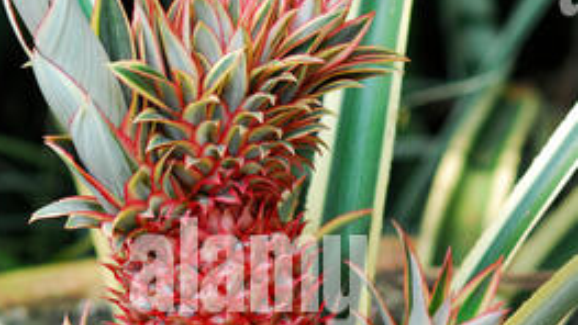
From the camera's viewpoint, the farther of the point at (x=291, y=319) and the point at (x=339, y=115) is the point at (x=339, y=115).
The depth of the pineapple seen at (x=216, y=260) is 680 mm.
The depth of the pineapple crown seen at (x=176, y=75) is 649 mm.
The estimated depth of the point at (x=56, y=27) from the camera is 624 mm.
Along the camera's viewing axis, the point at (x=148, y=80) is 651 mm out.
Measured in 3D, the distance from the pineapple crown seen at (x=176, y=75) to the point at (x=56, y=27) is 56 mm.
